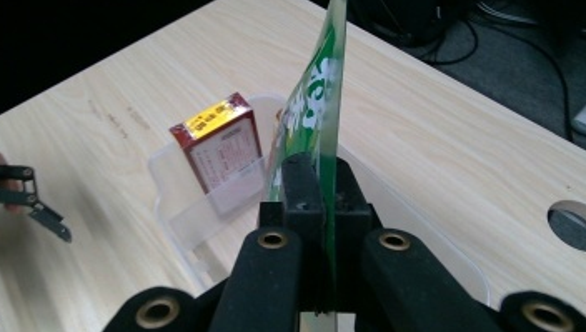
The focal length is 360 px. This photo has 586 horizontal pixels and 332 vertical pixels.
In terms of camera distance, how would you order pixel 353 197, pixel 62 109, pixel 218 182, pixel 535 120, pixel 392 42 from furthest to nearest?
1. pixel 392 42
2. pixel 535 120
3. pixel 62 109
4. pixel 218 182
5. pixel 353 197

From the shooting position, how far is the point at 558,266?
1.031 feet

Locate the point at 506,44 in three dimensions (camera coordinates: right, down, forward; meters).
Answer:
(0.841, -0.479, 1.440)

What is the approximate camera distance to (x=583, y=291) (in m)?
0.303

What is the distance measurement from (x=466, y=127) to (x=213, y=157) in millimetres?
280

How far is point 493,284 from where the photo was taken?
0.309 meters

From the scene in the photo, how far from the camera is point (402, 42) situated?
142.2 cm

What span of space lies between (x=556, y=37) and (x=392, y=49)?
1147 mm

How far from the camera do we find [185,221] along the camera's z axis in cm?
30.0

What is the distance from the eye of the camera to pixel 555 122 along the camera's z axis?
4.015ft

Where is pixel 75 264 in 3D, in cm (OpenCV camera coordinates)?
(-20.7, 9.4, 33.7)

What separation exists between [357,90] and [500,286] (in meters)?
0.248

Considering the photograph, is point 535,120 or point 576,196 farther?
point 535,120

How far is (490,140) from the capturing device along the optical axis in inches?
15.23

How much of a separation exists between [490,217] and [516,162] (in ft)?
0.241

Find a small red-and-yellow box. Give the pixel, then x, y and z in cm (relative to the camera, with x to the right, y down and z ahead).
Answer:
[220,152], at (-5.6, -1.0, 27.5)

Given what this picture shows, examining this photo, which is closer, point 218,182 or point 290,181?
point 290,181

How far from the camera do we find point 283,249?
0.222 ft
